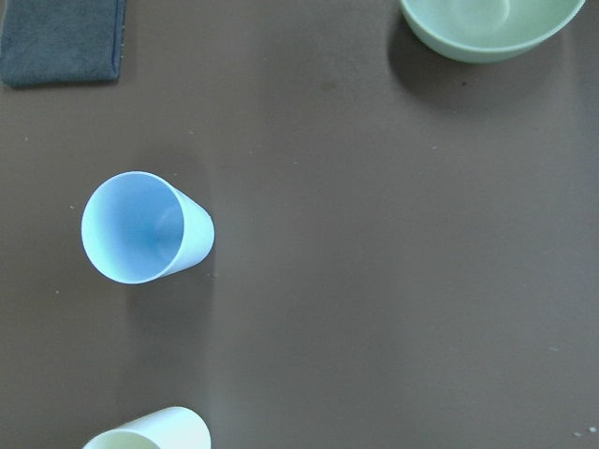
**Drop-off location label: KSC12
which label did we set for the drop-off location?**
KSC12

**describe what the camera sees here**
Looking down at a dark brownish-grey surface with a light blue cup, a pale cup partly cut off at the bottom, part of a mint green bowl at the top and a folded dark cloth in the top left corner.

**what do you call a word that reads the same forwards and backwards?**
It's called a palindrome.

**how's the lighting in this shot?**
Fairly dim, with soft shadows

**how far is it the blue cup at [141, 228] to the spot at pixel [71, 307]
Measure in centimeters. Just the number.**
10.3

